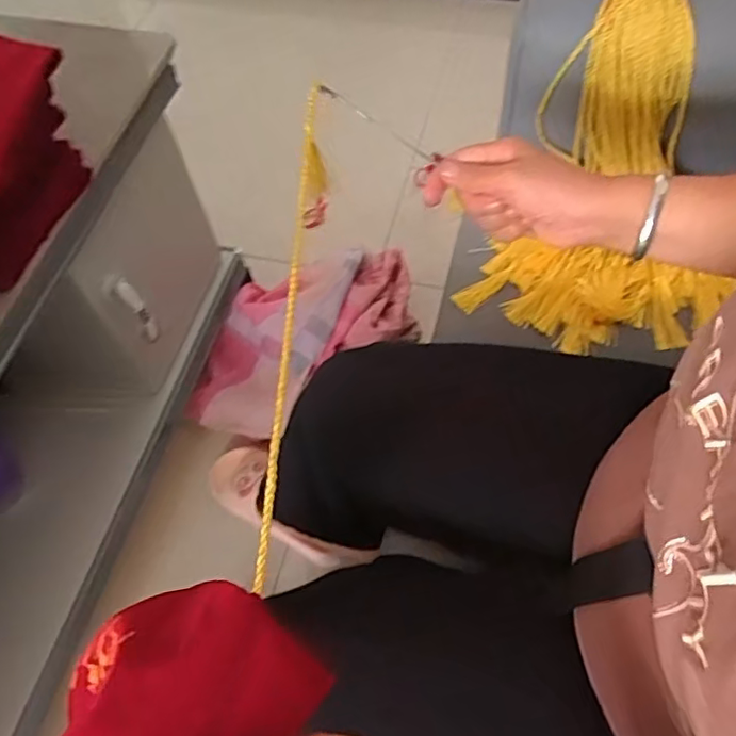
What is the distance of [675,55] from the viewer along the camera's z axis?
629 mm

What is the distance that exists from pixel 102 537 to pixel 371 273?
57.8 centimetres

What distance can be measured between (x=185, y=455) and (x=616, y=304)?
2.188 ft

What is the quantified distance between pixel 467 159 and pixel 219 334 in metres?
0.585

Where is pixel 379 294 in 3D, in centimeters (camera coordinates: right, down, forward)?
(2.0, -11.6, 103.9)

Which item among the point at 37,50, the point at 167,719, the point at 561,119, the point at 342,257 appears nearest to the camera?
the point at 167,719

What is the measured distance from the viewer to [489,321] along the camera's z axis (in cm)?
71.3

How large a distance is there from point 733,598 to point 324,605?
0.317m

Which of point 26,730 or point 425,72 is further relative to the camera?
point 425,72

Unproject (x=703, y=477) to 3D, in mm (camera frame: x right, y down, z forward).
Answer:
(156, 52, 287)

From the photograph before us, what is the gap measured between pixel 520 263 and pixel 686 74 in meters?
0.241

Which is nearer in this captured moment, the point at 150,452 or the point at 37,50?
the point at 37,50

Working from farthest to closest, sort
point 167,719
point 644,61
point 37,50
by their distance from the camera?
point 644,61
point 37,50
point 167,719

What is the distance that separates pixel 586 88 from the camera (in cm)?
66.1

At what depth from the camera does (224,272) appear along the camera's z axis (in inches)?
40.25

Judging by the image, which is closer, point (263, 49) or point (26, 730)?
point (26, 730)

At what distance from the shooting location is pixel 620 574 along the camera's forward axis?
0.370m

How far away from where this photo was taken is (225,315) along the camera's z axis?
992 mm

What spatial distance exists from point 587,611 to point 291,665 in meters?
0.193

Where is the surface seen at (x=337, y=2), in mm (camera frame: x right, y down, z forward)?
(-74, -896, 1637)

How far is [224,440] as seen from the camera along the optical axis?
40.11 inches

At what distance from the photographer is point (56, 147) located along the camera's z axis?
59.2 centimetres

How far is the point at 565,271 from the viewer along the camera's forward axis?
647mm
